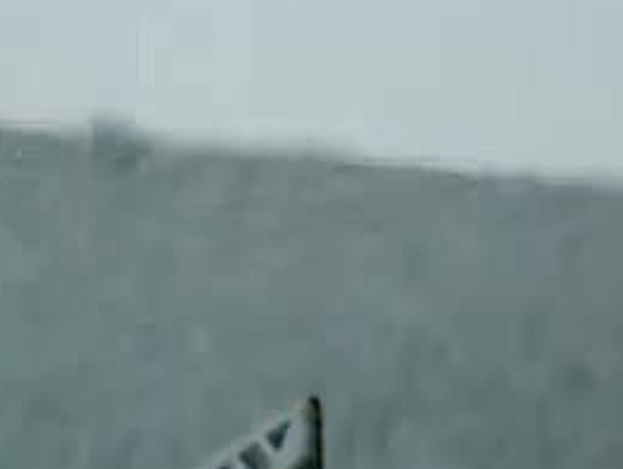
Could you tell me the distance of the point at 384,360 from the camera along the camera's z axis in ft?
1.27

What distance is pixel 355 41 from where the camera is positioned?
584mm

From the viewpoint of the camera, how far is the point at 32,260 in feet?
1.49

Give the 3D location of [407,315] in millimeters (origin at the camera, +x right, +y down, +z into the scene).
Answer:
(37, 31, 409)

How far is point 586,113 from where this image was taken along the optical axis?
57.8 cm

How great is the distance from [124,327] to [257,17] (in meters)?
0.23

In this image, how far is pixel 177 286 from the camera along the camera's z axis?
1.423ft

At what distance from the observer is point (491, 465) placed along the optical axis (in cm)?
34.4

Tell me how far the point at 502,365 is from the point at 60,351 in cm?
16.1

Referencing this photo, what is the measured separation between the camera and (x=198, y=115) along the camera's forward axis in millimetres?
632

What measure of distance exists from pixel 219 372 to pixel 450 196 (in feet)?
0.53

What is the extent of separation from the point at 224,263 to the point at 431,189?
0.12 meters

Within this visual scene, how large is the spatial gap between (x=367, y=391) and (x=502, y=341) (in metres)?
0.06

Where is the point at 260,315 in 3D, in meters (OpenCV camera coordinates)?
(-0.019, 0.031, 0.415)

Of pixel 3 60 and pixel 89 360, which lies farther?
pixel 3 60

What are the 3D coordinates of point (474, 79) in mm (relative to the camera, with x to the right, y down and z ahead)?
(89, -85, 581)

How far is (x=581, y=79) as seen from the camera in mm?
568

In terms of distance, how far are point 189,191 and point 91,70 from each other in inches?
6.12

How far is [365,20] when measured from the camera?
577mm

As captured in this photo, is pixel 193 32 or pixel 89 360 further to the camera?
pixel 193 32

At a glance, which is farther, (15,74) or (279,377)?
(15,74)
